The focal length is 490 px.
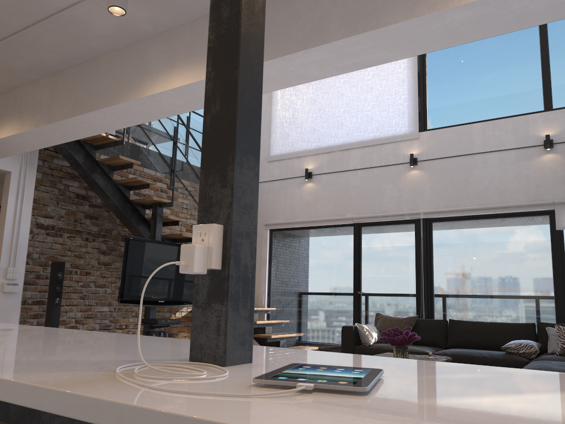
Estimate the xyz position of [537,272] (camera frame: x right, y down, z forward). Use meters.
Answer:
(3.14, 0.65, 6.02)

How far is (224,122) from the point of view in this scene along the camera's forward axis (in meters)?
1.11

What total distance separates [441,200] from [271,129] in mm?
3232

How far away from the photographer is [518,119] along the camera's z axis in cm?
633

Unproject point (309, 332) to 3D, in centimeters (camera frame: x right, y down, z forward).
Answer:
(42, 175, 756)

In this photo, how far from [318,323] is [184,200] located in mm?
2878

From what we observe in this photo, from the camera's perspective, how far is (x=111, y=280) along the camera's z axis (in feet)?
20.8

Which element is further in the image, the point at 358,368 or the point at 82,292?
the point at 82,292

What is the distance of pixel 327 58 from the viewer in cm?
280

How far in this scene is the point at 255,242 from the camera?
112 cm

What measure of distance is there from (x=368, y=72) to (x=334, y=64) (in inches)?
199

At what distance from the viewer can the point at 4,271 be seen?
17.1 feet

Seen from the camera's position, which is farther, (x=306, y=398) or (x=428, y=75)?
(x=428, y=75)

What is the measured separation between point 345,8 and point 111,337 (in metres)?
2.01

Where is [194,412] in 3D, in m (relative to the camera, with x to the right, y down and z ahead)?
(-0.11, 0.23, 0.59)

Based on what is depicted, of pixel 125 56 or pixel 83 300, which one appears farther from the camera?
pixel 83 300

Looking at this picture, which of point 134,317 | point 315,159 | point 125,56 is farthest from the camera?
point 315,159

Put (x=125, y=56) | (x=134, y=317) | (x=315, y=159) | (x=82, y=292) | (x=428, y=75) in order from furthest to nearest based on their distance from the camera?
(x=315, y=159) > (x=428, y=75) > (x=134, y=317) > (x=82, y=292) > (x=125, y=56)

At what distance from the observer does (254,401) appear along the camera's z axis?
0.67m

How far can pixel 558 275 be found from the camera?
587 cm

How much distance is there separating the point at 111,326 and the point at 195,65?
4242mm

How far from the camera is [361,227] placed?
7372mm

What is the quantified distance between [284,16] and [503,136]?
15.1ft
